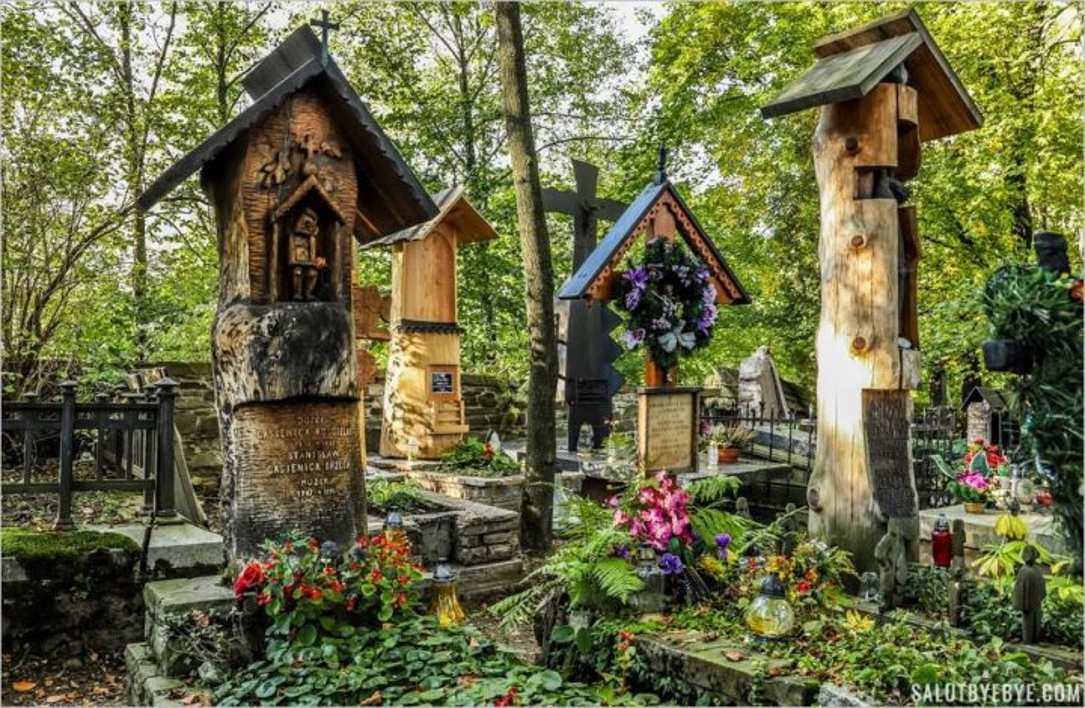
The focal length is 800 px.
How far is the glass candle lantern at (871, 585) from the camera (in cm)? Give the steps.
Edge pixels: (869, 571), (869, 602)
True size ≈ 20.0 cm
Size in pixels = 602 - 571 = 31 px
Distance = focal length × true size / size in pixels = 800 × 20.0 / 31 = 516.1 cm
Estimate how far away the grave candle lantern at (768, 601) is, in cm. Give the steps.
Edge pixels: (771, 572), (771, 639)
True size ≈ 38.4 cm
Size in pixels = 639 - 572 = 67 px
Distance = focal length × true size / size in pixels = 800 × 38.4 / 67 = 458.5 cm
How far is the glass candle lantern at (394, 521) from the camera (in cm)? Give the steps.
Edge pixels: (391, 506), (396, 540)
True size ≈ 26.6 cm
Size in pixels = √((396 - 391)² + (540 - 506)²) = 34 px
Distance = focal length × true size / size in pixels = 800 × 26.6 / 34 = 625.9 cm
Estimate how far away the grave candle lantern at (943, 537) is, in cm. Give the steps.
Edge pixels: (941, 513), (943, 568)
True size ≈ 34.7 cm
Size in pixels = √((943 - 941)² + (568 - 513)²) = 55 px
Distance = focal length × true size / size in pixels = 800 × 34.7 / 55 = 504.7 cm
